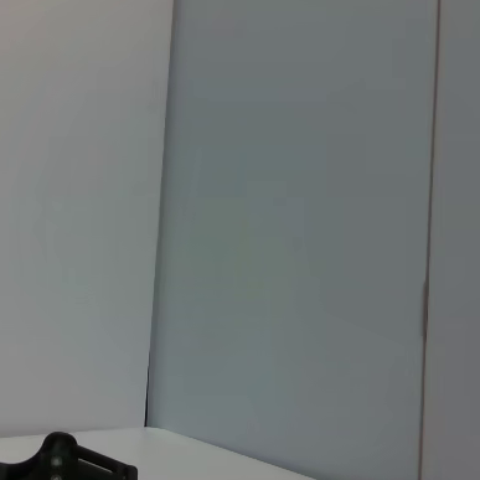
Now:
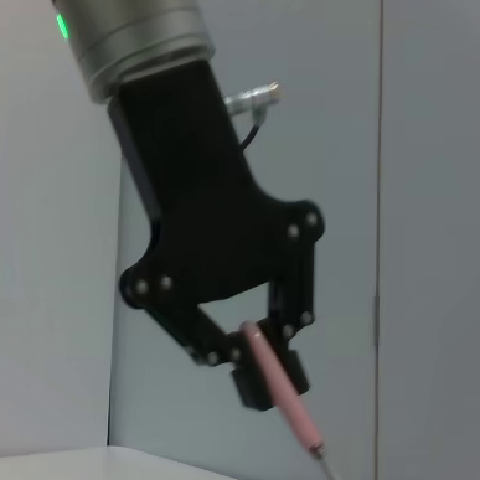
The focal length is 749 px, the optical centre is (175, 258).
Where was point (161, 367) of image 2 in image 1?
[201, 351]
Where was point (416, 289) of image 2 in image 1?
[468, 277]
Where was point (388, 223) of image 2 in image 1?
[440, 208]
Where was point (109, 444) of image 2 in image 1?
[147, 426]
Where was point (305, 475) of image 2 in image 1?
[346, 465]
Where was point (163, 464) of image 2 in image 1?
[200, 448]
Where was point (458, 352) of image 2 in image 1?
out of view
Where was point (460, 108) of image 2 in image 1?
out of view
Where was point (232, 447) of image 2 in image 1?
[271, 433]
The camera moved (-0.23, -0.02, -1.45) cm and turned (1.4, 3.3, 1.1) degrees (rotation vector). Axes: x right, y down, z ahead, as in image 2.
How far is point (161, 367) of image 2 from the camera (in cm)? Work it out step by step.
Same point in image 1: (201, 351)
Lens distortion: small
Without the rotation = (201, 351) rotated by (-1.4, -3.3, -1.1) degrees = (160, 370)
Disparity in y = 370 - 367 = 3 px, too small to triangulate
Estimated depth ≈ 91.0 cm
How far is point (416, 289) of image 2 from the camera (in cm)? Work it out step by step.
Same point in image 1: (468, 277)
Lens distortion: small
Without the rotation = (468, 277) rotated by (-1.4, -3.3, -1.1) degrees = (420, 290)
Disparity in x = 420 - 416 = 4 px, too small to triangulate
Estimated depth ≈ 66.8 cm
